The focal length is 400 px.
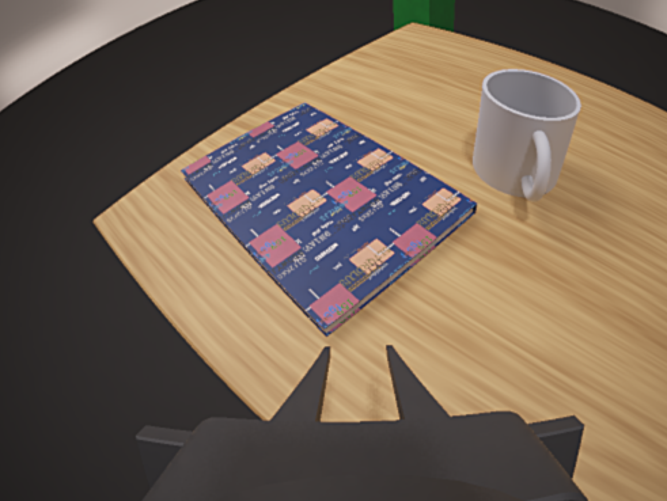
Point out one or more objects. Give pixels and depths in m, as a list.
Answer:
- mug [519, 132]: 0.261 m
- book [326, 209]: 0.303 m

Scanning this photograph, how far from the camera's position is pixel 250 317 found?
0.27 metres

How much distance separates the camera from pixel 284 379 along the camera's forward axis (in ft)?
0.77

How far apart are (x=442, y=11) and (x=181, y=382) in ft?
5.63

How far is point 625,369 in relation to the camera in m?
0.20

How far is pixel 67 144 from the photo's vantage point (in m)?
2.19

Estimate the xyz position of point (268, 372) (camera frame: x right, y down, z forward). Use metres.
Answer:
(-0.040, 0.075, 0.238)

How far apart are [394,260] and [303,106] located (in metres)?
0.22

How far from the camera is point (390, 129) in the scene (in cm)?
37.9

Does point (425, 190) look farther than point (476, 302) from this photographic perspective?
Yes

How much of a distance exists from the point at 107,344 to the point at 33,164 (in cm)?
172.0

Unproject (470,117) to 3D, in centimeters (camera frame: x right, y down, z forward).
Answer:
(14.0, -13.6, 38.1)

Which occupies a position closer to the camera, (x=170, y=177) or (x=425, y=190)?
(x=425, y=190)

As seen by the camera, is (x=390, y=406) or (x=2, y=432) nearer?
(x=390, y=406)

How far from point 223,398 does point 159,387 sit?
8.74 inches

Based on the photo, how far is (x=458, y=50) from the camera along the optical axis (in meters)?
0.49

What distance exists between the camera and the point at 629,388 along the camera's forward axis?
19.4 centimetres

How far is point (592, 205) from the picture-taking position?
0.29 m
